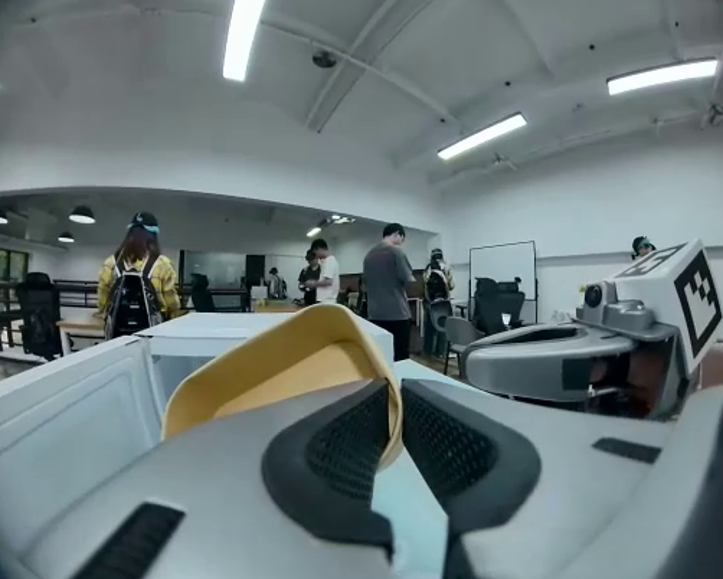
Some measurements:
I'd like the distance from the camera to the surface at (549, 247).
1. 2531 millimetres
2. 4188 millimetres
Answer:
1.
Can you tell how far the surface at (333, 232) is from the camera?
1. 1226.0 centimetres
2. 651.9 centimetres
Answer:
2.
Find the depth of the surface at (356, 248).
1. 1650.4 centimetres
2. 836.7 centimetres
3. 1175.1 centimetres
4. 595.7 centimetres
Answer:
4.
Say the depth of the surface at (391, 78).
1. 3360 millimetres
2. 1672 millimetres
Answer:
2.
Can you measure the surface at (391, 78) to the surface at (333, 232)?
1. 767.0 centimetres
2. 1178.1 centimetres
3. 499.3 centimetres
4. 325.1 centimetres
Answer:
3.
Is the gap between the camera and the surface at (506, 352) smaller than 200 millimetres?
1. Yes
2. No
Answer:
1.
